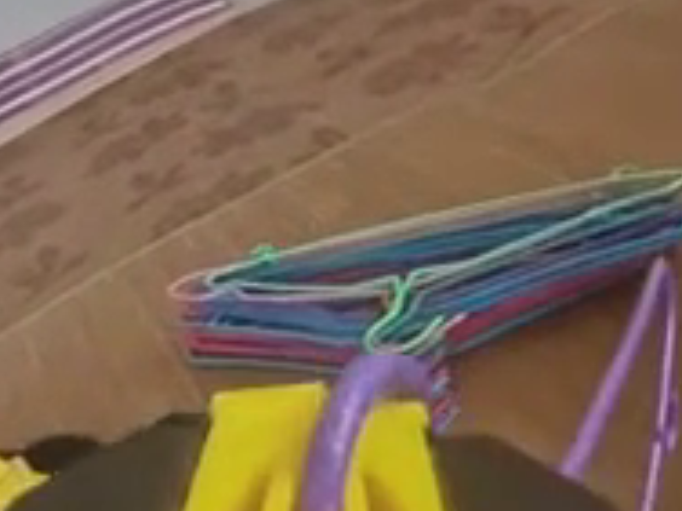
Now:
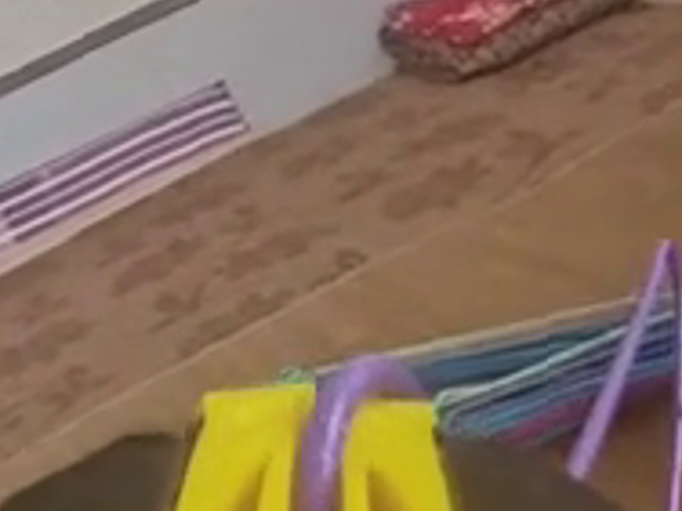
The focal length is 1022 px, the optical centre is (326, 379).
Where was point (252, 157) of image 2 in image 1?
[232, 35]
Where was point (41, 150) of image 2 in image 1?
[16, 30]
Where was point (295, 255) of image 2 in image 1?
[274, 133]
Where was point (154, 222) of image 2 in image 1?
[130, 102]
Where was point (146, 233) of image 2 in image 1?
[123, 113]
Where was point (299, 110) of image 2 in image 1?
out of view
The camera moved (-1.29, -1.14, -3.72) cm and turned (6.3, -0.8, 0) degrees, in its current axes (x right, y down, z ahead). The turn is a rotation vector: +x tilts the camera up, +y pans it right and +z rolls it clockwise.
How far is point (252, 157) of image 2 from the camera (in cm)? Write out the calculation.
Same point in image 1: (232, 35)
Lens distortion: too large to triangulate
Depth ≈ 258.1 cm
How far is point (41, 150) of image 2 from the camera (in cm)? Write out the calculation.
Same point in image 1: (16, 30)
Lens distortion: too large to triangulate
Depth ≈ 256.7 cm
